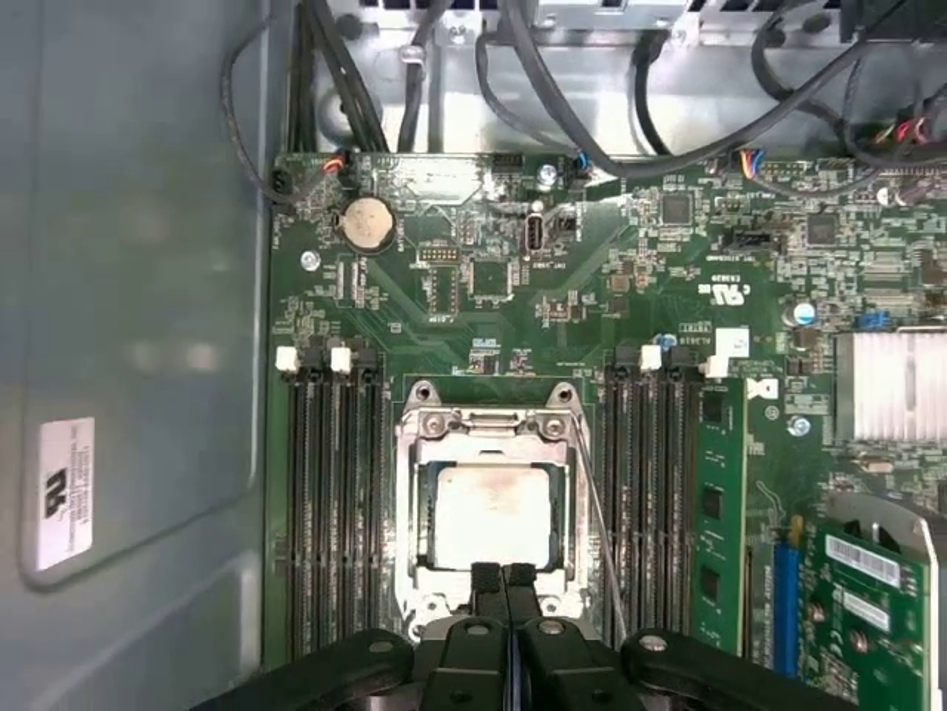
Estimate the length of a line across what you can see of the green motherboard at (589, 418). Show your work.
True size: about 22.9 cm
Opposite edges: (267, 406), (857, 429)
Size in the image = sqrt((857 - 267)^2 + (429 - 406)^2) = 590 px
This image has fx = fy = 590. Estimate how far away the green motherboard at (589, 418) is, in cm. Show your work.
Distance = focal length * true size / size in the image = 590 * 22.9 / 590 = 22.9 cm
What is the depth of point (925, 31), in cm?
18.2
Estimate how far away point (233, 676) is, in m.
0.216
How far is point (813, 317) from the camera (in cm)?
22.3
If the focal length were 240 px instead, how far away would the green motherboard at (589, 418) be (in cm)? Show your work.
Distance = focal length * true size / size in the image = 240 * 22.9 / 590 = 9.3 cm
